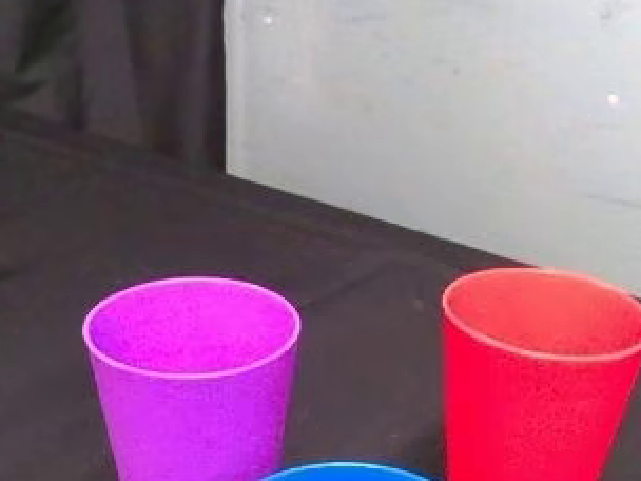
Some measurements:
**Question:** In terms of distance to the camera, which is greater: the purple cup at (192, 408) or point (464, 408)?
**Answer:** Point (464, 408) is deeper.

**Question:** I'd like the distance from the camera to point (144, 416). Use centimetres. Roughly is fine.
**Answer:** Maybe 22 centimetres.

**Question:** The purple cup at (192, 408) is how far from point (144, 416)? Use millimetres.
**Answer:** Around 15 millimetres.

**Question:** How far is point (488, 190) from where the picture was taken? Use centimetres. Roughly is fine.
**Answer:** 83 centimetres.

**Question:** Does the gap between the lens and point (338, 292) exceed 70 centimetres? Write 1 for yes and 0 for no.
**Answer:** 0

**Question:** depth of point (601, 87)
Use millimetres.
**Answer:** Its depth is about 738 millimetres.

